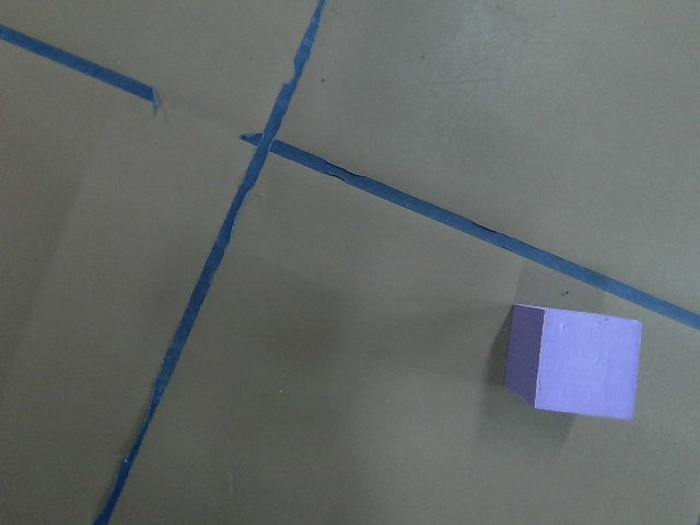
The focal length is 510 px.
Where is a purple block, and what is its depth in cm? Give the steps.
Pixel: (572, 360)
Opposite edges: (567, 411), (579, 311)
Apparent size = sqrt((579 - 567)^2 + (411 - 311)^2) = 101 px
Physical size: about 6.0 cm
Distance from the camera = focal length * physical size / apparent size = 510 * 6.0 / 101 = 30.3 cm
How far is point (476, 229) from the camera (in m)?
0.36
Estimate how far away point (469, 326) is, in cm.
36.2
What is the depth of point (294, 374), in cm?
36.3
